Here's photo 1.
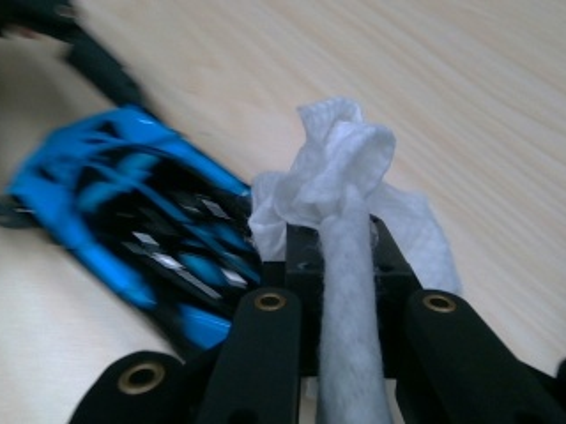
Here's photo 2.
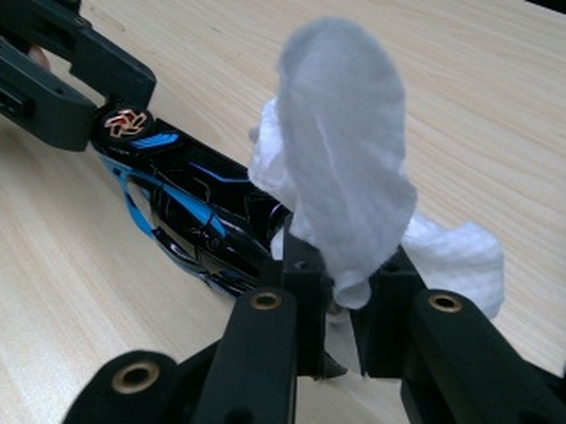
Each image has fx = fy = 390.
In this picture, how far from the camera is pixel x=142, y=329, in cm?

17.1

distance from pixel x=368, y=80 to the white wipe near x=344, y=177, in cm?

2.1

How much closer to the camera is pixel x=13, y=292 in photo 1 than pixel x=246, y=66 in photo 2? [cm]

14.1

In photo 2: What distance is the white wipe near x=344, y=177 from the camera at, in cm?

8.4

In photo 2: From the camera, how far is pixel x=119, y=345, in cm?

16.7

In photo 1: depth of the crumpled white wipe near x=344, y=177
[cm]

9.7

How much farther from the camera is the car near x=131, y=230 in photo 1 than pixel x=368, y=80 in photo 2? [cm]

6.0

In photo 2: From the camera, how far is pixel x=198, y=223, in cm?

13.4

